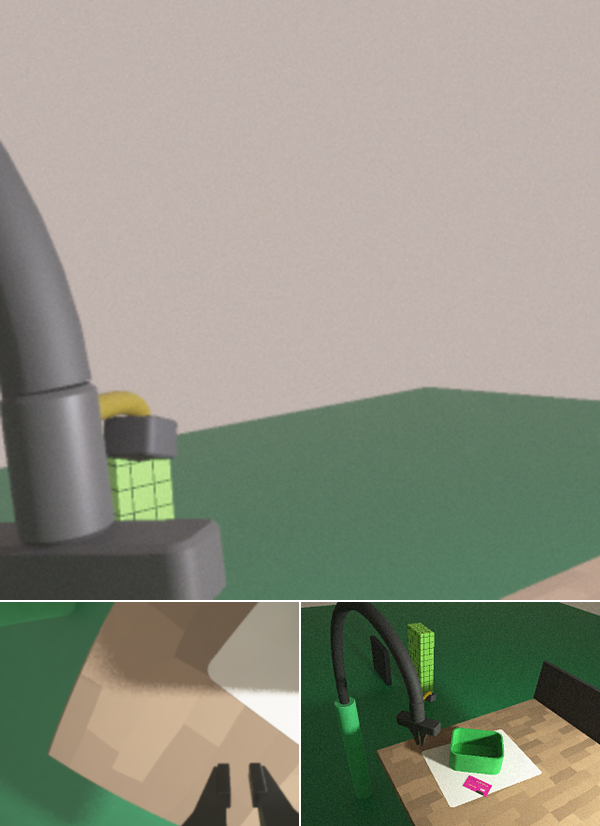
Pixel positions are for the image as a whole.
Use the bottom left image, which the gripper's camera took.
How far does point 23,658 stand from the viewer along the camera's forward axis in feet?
3.08

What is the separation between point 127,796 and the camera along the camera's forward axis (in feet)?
0.85

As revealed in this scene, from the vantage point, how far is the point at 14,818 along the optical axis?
1.30 metres

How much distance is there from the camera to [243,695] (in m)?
0.20

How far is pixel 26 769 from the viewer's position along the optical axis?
1133 millimetres

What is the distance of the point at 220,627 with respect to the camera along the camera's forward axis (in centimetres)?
18.7
